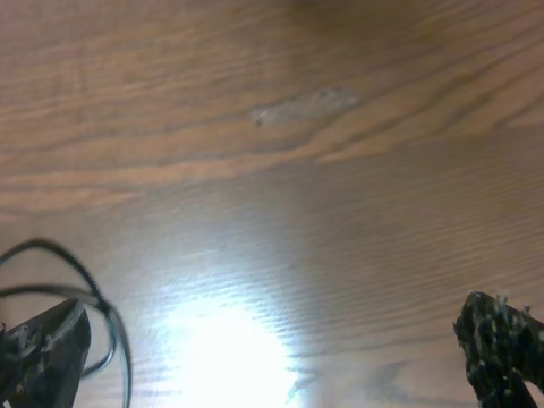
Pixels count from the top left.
How far away does point <192, 115> sit from the point where this was shot, in centimeters? Just the number.
Answer:
29.0
How far is point <151, 224> from me, looking through this camera, in centimeters? Just the number.
Answer:
30.0
Does point <6, 264> fall at a range of less than 70 cm from the camera?
Answer:
yes
Guess how far point <422, 368> is from the lens. Report lengths in centimeters. Just the number.
Answer:
31.7
If I'm looking through this camera, how far away is point <509, 78>, in centimeters? Just the number.
Answer:
28.9
